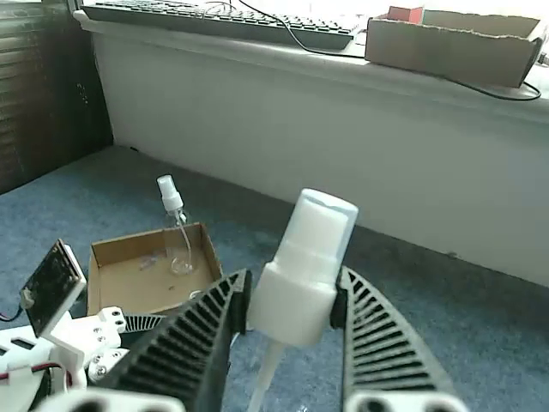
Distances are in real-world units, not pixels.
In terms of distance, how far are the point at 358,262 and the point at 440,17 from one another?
1.136ft

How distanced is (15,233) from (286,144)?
44.8cm

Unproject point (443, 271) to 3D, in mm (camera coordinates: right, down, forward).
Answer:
(231, 94, 561)

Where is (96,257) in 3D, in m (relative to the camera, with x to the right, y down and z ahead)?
(-0.260, 0.070, 0.538)

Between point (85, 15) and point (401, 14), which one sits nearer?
point (401, 14)

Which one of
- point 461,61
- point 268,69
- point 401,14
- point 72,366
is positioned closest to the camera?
point 72,366

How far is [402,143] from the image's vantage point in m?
0.541

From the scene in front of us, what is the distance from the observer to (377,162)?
1.885 ft

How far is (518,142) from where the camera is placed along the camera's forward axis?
0.467 metres

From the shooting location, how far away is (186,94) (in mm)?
693

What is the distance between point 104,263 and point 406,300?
1.377ft

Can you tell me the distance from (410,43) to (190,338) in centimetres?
44.1

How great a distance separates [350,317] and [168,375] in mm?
48

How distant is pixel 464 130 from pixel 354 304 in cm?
45.1

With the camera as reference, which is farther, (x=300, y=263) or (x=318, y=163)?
(x=318, y=163)

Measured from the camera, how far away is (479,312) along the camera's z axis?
19.86 inches

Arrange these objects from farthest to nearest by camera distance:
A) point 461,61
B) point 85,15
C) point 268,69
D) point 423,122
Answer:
point 85,15 > point 268,69 > point 423,122 > point 461,61

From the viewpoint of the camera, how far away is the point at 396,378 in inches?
3.25

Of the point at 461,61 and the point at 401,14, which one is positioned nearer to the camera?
the point at 461,61

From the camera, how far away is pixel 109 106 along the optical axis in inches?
32.15

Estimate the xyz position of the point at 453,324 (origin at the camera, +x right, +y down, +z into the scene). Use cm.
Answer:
(21.2, 14.9, 48.8)

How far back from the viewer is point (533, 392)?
41.7 cm

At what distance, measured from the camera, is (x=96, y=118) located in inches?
32.40
